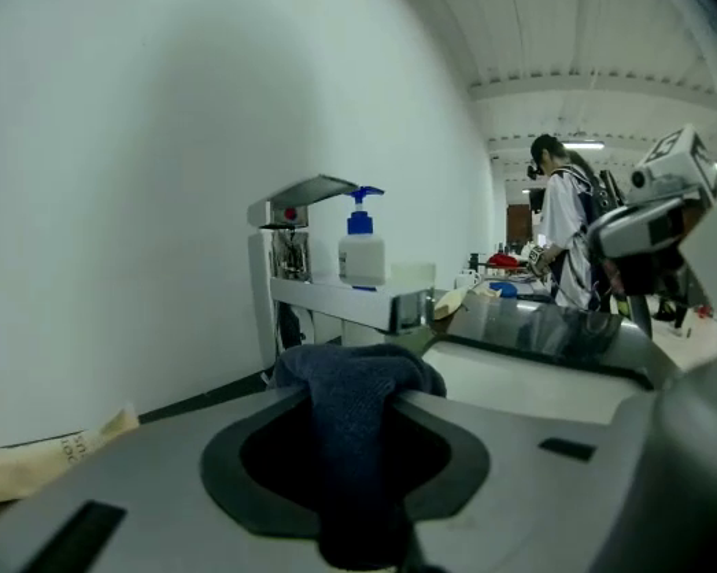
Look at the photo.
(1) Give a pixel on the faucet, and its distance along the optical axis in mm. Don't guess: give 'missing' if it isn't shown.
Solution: x=300, y=258, 162 mm
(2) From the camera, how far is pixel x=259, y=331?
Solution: 176 mm
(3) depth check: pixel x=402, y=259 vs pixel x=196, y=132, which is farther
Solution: Pixel x=402, y=259
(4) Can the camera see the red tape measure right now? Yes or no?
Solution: No
